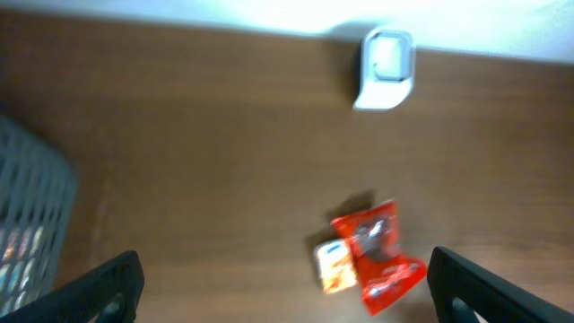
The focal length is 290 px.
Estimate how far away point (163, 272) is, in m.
0.45
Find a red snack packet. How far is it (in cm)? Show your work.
Pixel: (389, 273)
Edge pixels: (364, 211), (399, 296)
Size in pixels = sqrt((399 - 364)^2 + (296 - 211)^2) = 92 px
Actual size: about 14.3 cm
Depth = focal length * actual size / size in pixels = 290 * 14.3 / 92 = 45.1 cm
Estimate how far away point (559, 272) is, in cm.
57.2
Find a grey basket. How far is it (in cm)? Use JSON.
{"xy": [39, 182], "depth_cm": 41.3}
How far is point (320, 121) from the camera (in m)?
0.55
